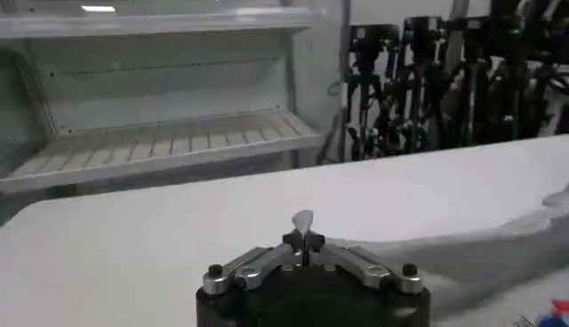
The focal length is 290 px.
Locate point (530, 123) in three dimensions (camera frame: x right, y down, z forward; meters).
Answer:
(1.112, -0.201, 1.320)

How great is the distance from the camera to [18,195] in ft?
2.571

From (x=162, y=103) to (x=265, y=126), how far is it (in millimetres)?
422

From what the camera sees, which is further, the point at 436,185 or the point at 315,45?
the point at 315,45

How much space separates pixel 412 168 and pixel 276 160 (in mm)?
752

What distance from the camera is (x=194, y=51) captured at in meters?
1.108

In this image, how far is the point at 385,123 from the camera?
1.052 metres

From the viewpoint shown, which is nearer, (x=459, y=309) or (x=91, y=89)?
(x=459, y=309)

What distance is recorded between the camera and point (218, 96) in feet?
3.914

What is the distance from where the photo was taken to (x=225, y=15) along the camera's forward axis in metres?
0.773

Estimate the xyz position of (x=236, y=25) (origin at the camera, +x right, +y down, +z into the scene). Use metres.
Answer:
(-0.130, -0.382, 0.786)

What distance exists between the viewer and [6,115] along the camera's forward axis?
0.867 m

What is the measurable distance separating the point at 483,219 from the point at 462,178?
0.133 m

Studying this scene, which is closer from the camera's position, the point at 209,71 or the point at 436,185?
the point at 436,185

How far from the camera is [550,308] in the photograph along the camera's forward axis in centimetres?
28.5

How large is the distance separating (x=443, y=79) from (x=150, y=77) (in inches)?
49.83

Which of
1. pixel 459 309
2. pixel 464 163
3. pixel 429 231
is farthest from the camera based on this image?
pixel 464 163

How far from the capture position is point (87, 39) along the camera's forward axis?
3.275 ft

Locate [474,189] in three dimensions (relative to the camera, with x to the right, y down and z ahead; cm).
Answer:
(32.4, 3.8, 49.9)

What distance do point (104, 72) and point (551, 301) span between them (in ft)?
4.186

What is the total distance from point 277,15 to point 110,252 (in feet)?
2.373

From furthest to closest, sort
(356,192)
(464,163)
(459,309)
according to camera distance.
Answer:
1. (464,163)
2. (356,192)
3. (459,309)

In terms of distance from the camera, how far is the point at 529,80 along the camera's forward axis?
1273mm
